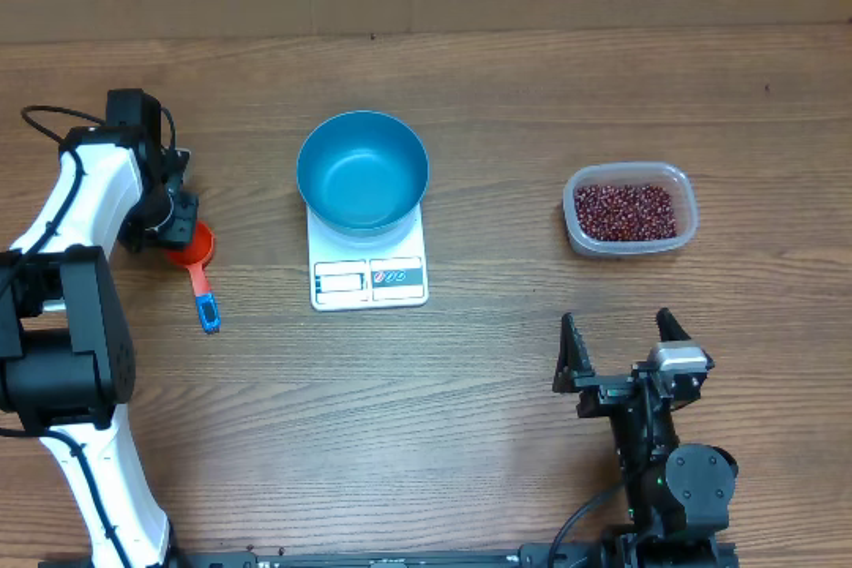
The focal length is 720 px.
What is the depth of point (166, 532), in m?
0.70
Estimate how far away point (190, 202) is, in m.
0.87
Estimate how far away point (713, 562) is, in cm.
62.9
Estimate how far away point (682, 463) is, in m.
0.59
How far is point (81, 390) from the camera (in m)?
0.53
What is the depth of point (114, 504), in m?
0.61
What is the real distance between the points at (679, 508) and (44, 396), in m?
0.51
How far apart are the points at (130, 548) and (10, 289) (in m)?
0.27
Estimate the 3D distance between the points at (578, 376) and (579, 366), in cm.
1.1
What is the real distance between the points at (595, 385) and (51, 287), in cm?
49.2
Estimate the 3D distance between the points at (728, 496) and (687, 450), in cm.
4.5
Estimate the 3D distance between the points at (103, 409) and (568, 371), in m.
0.43
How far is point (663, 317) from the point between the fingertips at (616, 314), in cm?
4.8
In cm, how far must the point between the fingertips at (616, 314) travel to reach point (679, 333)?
6.3
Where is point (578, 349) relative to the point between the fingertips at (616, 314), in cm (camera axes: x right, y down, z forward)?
-5.2, 3.3, -3.8
